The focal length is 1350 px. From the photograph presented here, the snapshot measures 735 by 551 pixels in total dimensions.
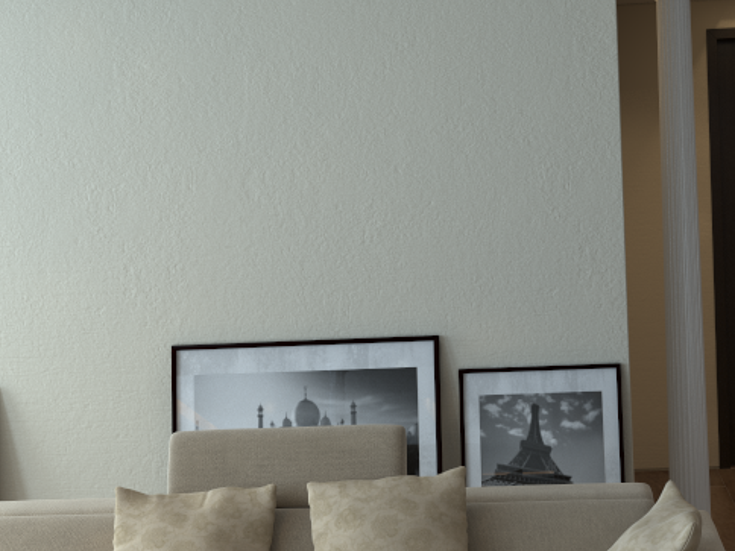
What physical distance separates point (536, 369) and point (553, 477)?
47 cm

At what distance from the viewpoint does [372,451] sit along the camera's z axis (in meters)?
4.38

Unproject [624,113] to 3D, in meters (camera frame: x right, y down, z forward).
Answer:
(1.64, -1.04, 8.54)

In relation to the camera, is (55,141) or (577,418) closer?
(577,418)

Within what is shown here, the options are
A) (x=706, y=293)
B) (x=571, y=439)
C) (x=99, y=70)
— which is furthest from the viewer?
(x=706, y=293)

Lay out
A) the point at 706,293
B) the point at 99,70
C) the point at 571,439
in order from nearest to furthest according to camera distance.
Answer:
the point at 571,439
the point at 99,70
the point at 706,293

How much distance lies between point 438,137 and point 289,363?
1.17 metres

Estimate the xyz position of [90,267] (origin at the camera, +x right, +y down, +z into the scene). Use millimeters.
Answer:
(-1213, -29, 6087)

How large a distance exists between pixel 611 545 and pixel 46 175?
10.5 ft

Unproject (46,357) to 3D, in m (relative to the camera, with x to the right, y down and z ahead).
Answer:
(-1.42, 0.37, 6.14)

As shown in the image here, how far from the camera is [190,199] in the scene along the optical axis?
236 inches

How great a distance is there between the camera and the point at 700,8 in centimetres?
844

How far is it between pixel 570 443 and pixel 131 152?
7.53 feet

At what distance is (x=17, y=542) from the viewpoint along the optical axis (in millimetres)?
4476

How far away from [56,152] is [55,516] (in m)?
2.08

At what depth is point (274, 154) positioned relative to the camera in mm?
5933

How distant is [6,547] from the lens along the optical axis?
448 centimetres

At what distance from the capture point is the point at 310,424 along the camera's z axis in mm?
5861

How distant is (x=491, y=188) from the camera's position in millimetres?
5780

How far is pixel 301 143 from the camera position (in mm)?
5911

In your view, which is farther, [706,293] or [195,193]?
[706,293]

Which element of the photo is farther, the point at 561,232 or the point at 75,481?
the point at 75,481

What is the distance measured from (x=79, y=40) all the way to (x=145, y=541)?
2.65 m
